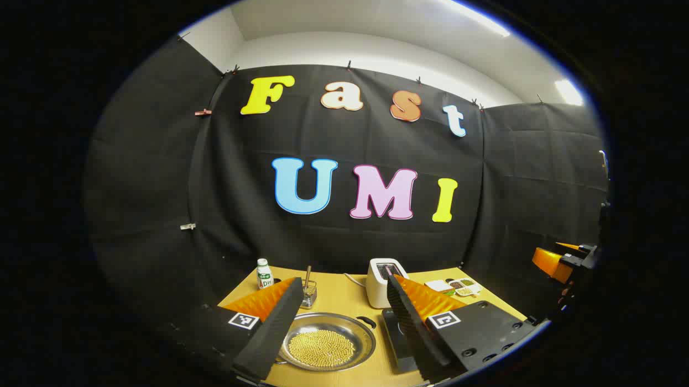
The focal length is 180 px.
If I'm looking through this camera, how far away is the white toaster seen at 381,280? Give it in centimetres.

54.2

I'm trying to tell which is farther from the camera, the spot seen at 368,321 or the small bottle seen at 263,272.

small bottle

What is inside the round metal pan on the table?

Many small, round, yellowish pieces are in the pan.

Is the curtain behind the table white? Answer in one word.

No

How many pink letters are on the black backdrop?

There is one pink letter on the backdrop.

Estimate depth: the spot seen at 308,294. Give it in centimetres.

55.6

